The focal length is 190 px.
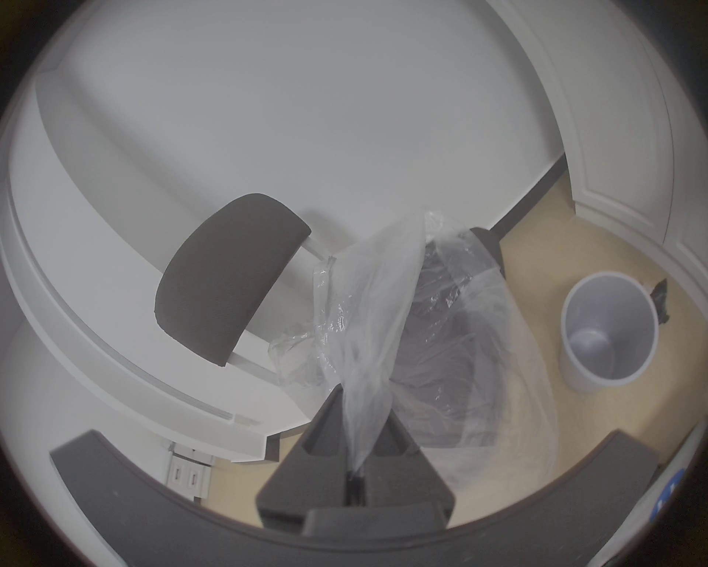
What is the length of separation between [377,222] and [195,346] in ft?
1.953

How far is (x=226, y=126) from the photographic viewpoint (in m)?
0.385

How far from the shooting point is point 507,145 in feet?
1.663

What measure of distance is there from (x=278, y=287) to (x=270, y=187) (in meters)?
0.331

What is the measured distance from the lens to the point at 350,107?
0.420 metres

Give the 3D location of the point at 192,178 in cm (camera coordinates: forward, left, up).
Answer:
(43.7, 50.4, 33.0)

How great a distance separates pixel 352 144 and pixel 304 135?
0.461 feet

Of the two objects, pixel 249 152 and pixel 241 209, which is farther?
pixel 249 152

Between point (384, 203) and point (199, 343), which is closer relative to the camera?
point (199, 343)

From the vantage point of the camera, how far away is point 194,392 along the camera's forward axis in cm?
57.0

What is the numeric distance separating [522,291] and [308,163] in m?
0.824

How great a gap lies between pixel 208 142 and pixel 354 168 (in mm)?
454

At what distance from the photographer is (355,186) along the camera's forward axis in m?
0.549

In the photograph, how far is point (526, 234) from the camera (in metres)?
0.627

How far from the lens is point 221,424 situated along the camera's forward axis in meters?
0.714

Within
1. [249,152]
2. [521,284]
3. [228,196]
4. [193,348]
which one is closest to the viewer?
[193,348]

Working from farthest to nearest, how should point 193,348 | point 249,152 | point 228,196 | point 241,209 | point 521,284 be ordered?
1. point 521,284
2. point 228,196
3. point 249,152
4. point 241,209
5. point 193,348

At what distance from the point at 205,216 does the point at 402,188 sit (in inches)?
25.63

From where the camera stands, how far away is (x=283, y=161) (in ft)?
1.567

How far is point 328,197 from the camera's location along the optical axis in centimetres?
55.5

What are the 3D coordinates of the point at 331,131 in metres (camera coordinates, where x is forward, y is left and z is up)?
(0.453, 0.064, 0.432)

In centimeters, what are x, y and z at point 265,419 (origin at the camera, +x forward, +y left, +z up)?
(74.3, 42.3, -64.7)

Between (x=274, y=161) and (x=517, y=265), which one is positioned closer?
(x=274, y=161)
